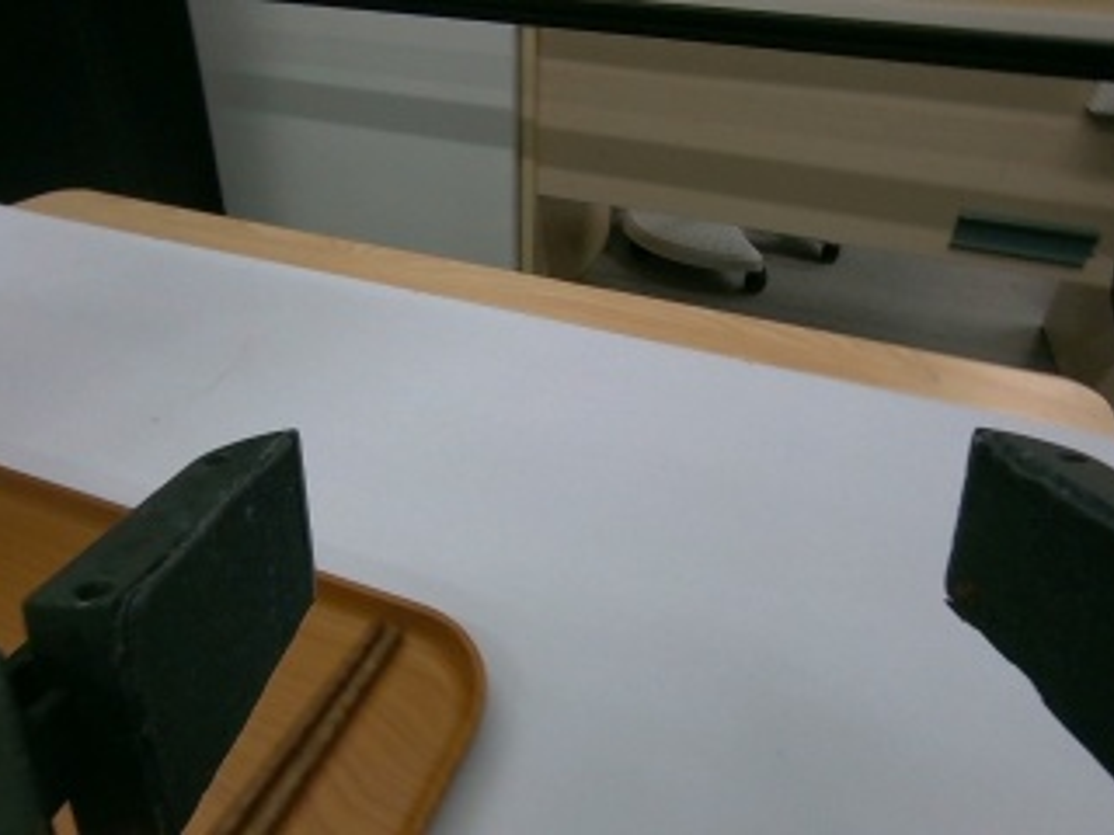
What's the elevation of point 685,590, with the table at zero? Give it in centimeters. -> 0.0
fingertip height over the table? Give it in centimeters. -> 12.7
